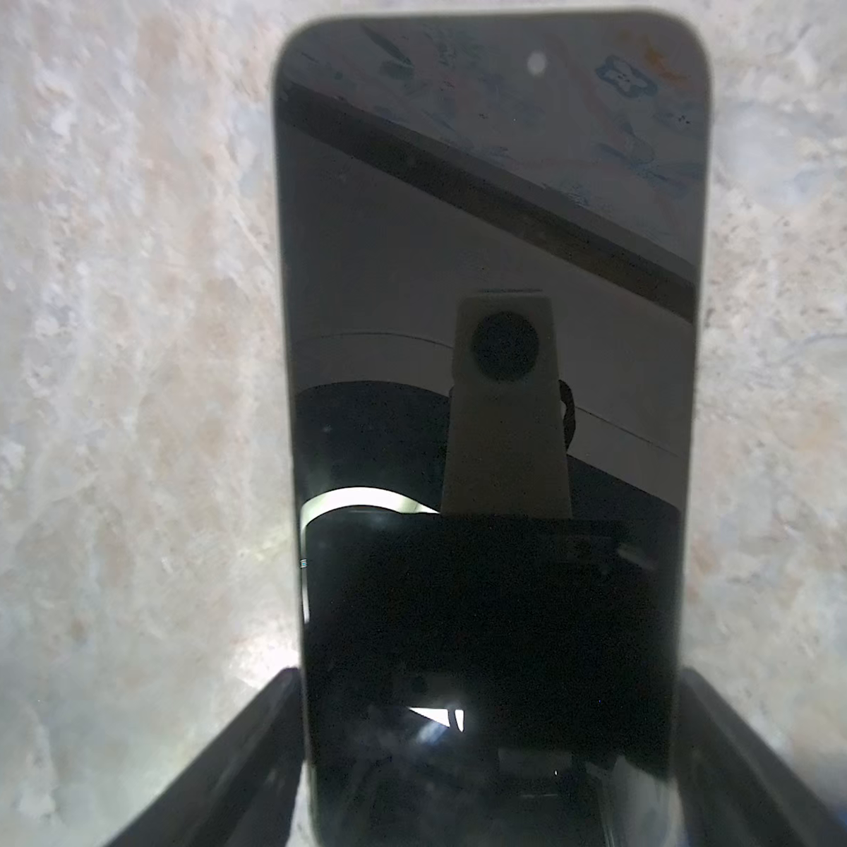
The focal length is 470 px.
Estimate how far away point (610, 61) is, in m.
0.075
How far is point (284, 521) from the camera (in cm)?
9.4
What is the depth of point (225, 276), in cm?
8.9
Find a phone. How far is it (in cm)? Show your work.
Location: (492, 151)
Opposite edges: (291, 429), (690, 429)
Size in the image = 690 - 291 = 399 px
Physical size: about 6.9 cm
Distance = focal length * physical size / size in the image = 470 * 6.9 / 399 = 8.1 cm
